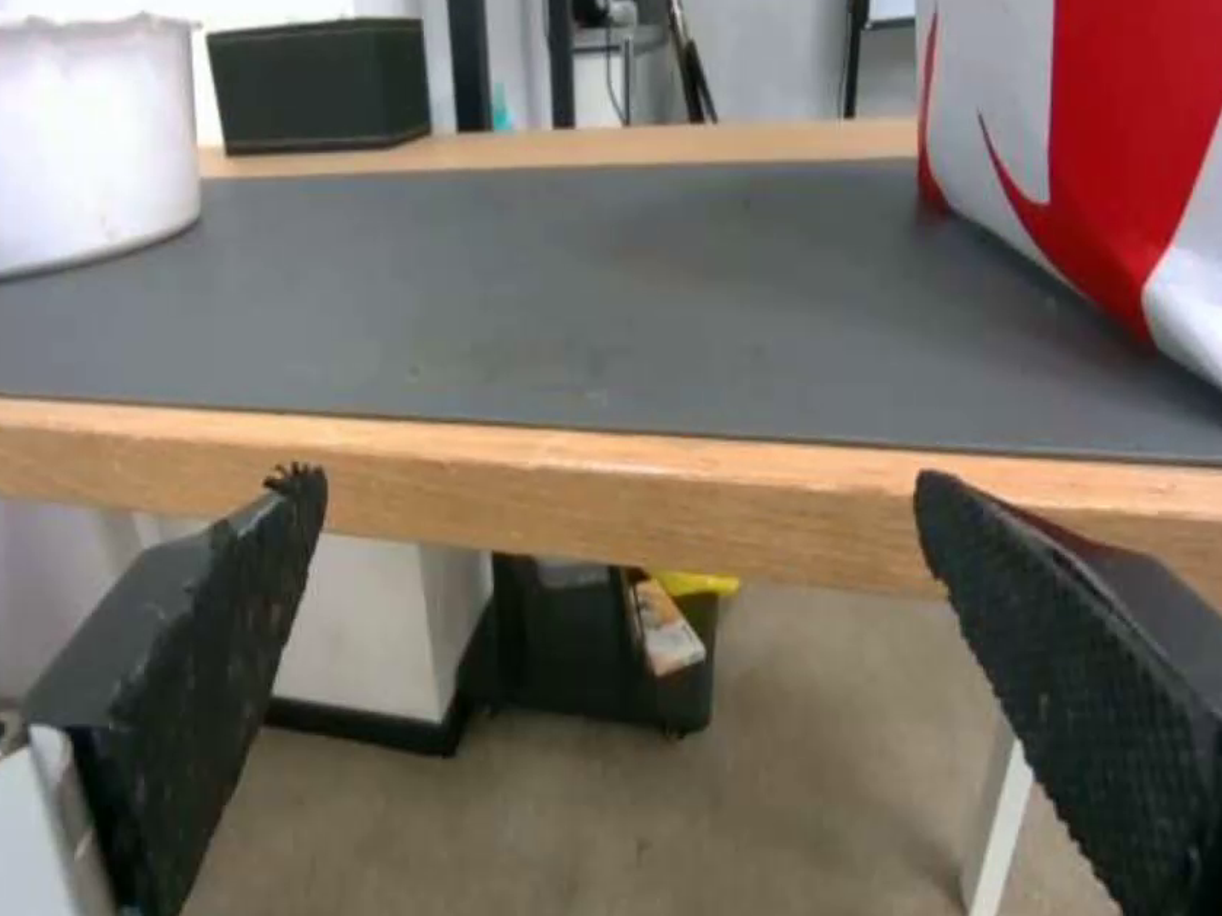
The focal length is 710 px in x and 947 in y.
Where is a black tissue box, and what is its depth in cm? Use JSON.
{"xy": [328, 85], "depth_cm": 73.6}
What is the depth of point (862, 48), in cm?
251.1
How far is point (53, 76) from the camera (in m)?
0.349
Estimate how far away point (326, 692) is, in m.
1.230
